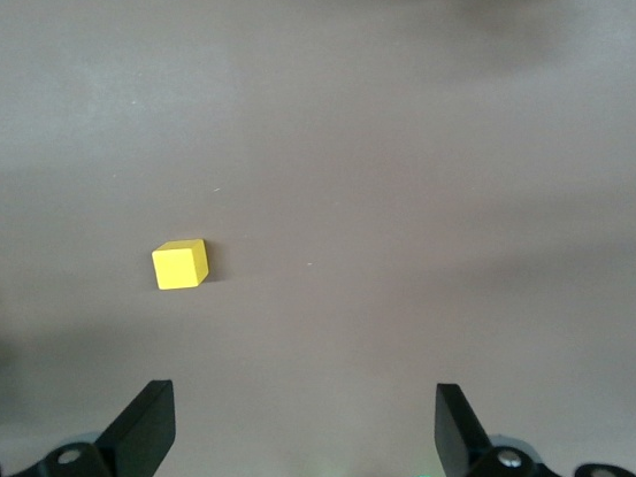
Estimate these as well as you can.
How far into the scene is the block near (181, 264), counting from the camera, in cm?
Answer:
~54.5 centimeters
how far between the block near (181, 264) and point (33, 471)
Report lengths in cm.
Answer:
~44.9 centimeters
Find the depth of point (33, 471). Report lengths in cm.
Answer:
~10.7 centimeters
Tell me how far into the scene point (284, 346) sits, measured from the camera. Report lengths in cm.
Answer:
~62.0 centimeters
Find the distance between point (4, 370) and the camera. Report lengths in cm.
Answer:
~65.0 centimeters
